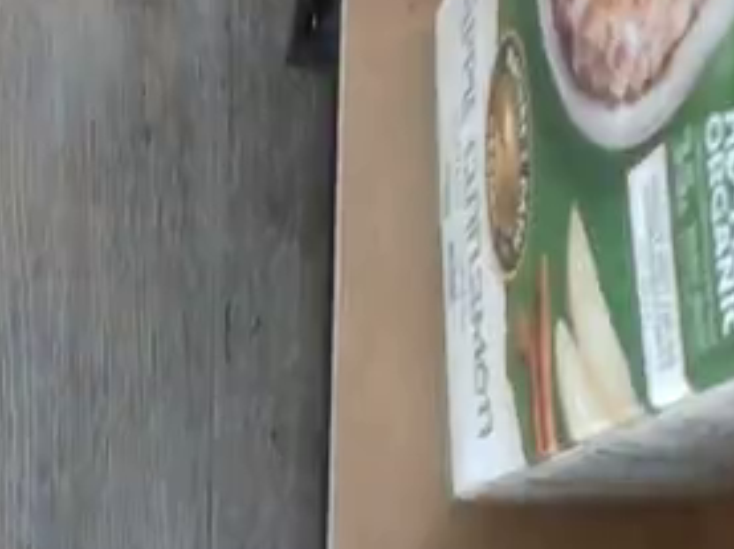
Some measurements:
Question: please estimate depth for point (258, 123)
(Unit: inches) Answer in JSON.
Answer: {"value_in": 19.6}

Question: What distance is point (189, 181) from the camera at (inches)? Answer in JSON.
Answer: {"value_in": 19.3}

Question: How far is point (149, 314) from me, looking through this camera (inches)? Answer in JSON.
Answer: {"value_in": 18.8}

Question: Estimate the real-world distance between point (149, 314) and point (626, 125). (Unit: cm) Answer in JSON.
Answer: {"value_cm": 24.8}

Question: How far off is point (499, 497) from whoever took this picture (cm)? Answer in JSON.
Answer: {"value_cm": 38.1}

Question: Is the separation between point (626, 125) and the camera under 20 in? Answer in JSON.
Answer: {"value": true}

